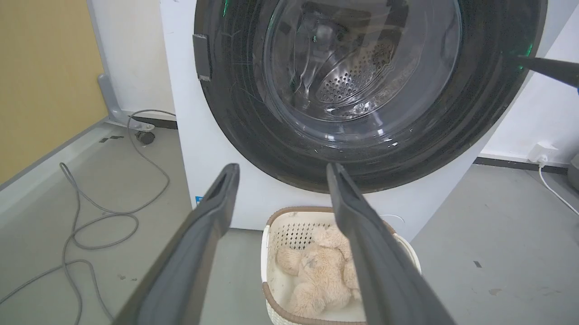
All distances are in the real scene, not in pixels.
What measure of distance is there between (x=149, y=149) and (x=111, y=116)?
0.734ft

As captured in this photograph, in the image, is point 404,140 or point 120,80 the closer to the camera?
point 404,140

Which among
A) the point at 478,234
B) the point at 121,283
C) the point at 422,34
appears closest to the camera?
the point at 422,34

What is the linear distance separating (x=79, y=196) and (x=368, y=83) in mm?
881

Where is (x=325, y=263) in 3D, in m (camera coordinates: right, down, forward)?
(0.078, 0.221, 0.459)

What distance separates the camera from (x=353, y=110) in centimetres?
44.8

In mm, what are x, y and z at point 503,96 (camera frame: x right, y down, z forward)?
(334, -96, 327)

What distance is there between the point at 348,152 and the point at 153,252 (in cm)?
53.8

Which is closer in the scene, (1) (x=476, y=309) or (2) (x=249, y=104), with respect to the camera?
(2) (x=249, y=104)

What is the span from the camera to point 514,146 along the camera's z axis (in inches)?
40.54

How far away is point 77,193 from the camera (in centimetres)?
67.2

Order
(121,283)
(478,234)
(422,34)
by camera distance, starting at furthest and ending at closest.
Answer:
(478,234) → (121,283) → (422,34)

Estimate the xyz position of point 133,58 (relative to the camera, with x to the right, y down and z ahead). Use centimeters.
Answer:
(-61.1, -39.5, 84.6)

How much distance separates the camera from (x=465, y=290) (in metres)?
0.56

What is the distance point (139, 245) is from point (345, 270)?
516 millimetres

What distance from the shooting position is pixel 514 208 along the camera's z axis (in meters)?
0.85

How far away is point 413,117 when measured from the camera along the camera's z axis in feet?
1.36

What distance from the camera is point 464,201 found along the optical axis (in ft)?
2.78

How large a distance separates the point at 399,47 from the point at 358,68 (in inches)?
2.96

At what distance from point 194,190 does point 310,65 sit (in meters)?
0.37

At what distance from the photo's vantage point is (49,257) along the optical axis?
0.50 m

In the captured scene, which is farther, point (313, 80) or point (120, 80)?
point (120, 80)

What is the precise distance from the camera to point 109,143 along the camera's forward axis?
0.90 metres
